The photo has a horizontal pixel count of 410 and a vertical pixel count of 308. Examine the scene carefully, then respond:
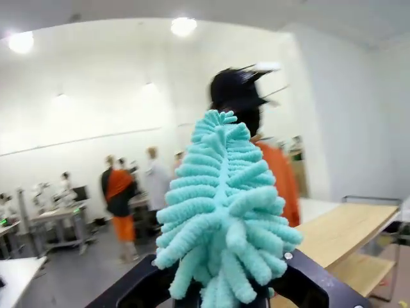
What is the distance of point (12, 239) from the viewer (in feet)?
10.637

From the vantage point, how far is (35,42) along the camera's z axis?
4.723 meters

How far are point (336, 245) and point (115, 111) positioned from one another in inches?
236.70

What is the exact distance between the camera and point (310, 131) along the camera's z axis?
6.710 feet

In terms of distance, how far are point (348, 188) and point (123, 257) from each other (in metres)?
3.252

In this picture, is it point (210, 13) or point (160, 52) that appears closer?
point (210, 13)

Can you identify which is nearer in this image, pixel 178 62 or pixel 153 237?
pixel 153 237

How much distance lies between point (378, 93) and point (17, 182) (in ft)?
26.024

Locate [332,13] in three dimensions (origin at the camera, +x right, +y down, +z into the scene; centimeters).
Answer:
(133.5, -151.1, 182.5)

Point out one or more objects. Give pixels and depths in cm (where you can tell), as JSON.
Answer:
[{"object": "shelf", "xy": [346, 232], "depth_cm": 43.6}, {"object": "fluffy teal duster", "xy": [224, 212]}]

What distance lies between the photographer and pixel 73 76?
5202 mm

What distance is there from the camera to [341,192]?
6.608 feet

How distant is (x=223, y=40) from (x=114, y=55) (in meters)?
2.925

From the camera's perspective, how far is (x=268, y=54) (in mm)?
4080

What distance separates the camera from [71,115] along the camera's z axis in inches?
206.24

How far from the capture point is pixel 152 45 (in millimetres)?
5927

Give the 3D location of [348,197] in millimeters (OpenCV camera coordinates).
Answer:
(1486, 412, 2072)

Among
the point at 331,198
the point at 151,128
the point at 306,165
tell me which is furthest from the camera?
the point at 151,128
